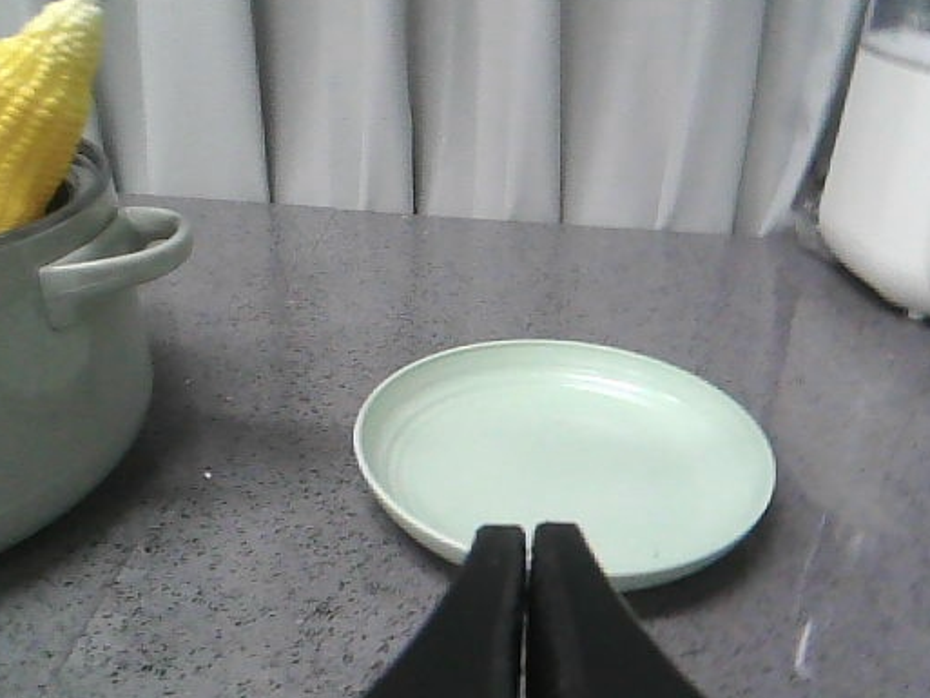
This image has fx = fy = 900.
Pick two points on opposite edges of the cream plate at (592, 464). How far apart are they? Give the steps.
Real size: about 18.9 cm
Edges: (356, 426), (772, 493)
Apparent size = sqrt((772 - 356)^2 + (493 - 426)^2) = 421 px
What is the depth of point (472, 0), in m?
0.705
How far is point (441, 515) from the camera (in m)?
0.391
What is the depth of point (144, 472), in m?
0.419
